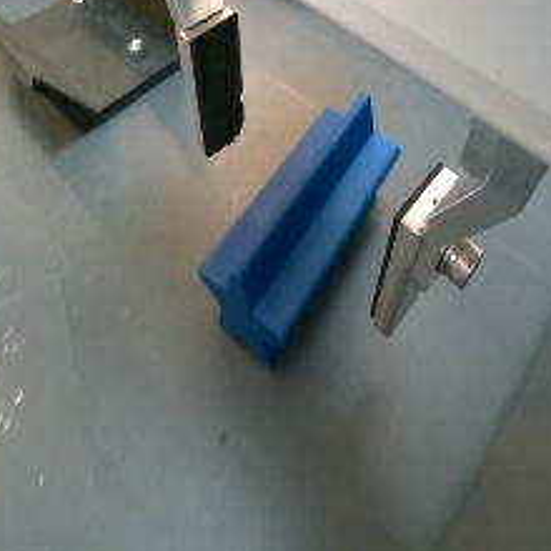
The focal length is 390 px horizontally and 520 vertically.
<question>Check whether the distance from the camera to point (116, 3) exceeds 400 millimetres. Reply YES or NO.</question>
<answer>NO.</answer>
<question>How far does point (429, 169) lie from the point of view of this shot? Measure in millimeters. No need to be exact.</question>
<answer>Roughly 224 millimetres.</answer>
<question>Find which of point (169, 201) and point (517, 286) lies farther from the camera.</question>
<answer>Point (169, 201).</answer>
<question>Next: point (484, 452) or point (106, 121), which is closer to the camera?</question>
<answer>Point (484, 452).</answer>
<question>Could you check if point (314, 98) is closer to the camera than 190 millimetres? Reply YES or NO.</question>
<answer>NO.</answer>
<question>Could you tell me how far apart point (314, 98) and point (116, 3) really are? Measure in millimeters. No need to be exact.</question>
<answer>Roughly 171 millimetres.</answer>
